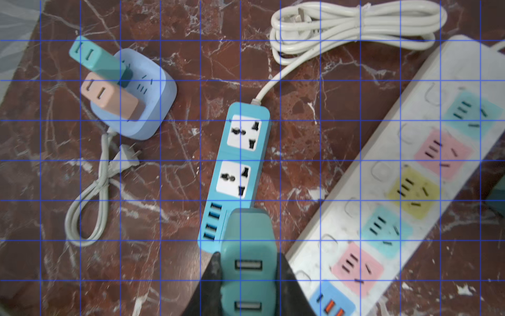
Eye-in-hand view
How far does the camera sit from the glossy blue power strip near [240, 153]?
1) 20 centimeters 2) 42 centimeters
1) 20 centimeters

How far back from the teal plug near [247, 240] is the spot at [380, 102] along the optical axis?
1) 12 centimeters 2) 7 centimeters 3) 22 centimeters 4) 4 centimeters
1) 12 centimeters

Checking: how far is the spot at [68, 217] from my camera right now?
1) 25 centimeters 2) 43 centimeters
1) 25 centimeters

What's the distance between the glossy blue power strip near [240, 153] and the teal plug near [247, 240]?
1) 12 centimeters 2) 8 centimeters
1) 12 centimeters

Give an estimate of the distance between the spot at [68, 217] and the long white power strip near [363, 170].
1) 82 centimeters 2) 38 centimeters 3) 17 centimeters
2) 38 centimeters

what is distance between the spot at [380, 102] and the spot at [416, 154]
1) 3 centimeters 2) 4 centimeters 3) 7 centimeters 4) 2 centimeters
3) 7 centimeters

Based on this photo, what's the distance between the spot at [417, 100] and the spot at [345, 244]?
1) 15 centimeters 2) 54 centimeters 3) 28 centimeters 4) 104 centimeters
1) 15 centimeters

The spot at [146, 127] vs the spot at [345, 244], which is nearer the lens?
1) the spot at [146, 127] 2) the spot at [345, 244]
2) the spot at [345, 244]

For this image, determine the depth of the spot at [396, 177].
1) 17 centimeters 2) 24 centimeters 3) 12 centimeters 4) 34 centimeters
1) 17 centimeters

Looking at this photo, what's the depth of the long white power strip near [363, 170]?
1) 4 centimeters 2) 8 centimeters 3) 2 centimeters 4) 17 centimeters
4) 17 centimeters

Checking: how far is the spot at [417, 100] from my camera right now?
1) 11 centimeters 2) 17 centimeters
2) 17 centimeters

